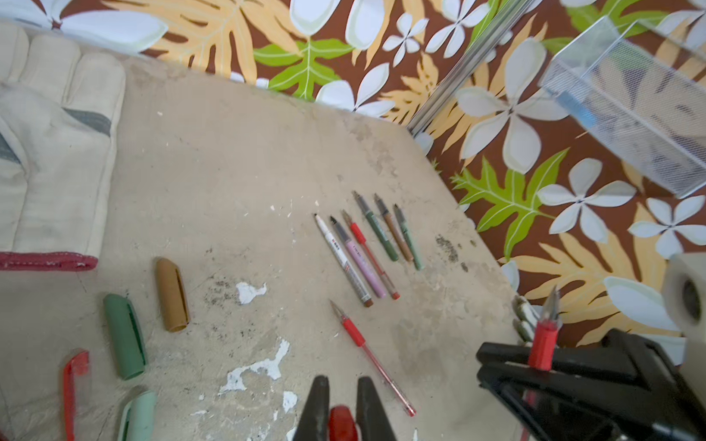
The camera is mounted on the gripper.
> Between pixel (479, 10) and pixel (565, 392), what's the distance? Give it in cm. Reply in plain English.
Just about 70.4 cm.
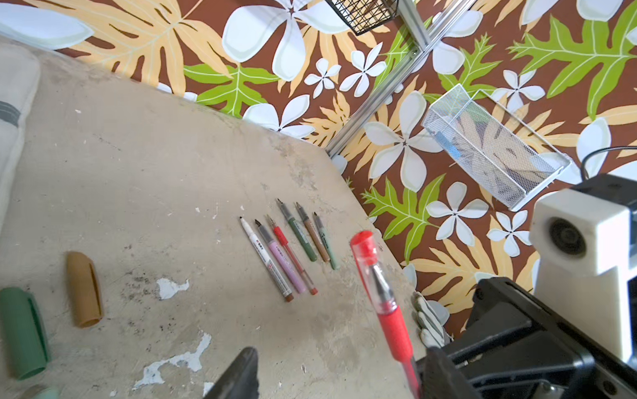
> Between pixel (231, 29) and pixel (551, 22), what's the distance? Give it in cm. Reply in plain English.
Just about 67.8 cm.
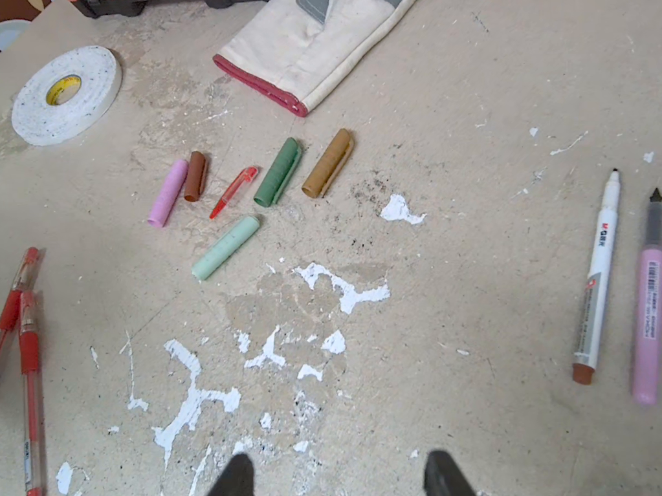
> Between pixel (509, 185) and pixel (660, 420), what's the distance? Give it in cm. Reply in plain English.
Just about 14.8 cm.
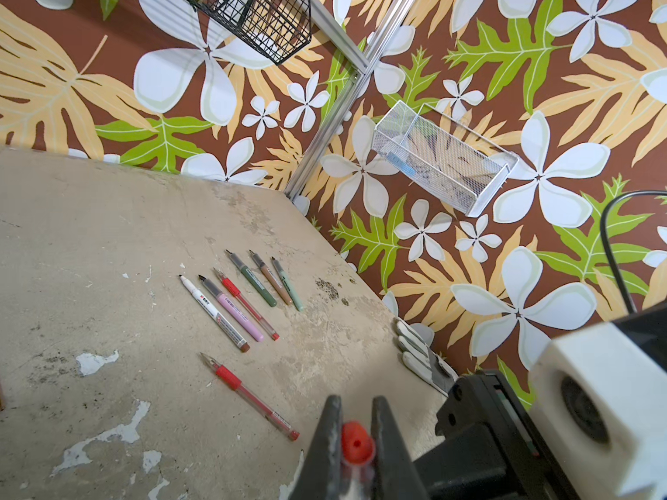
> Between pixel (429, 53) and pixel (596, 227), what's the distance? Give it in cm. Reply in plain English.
Just about 51.7 cm.
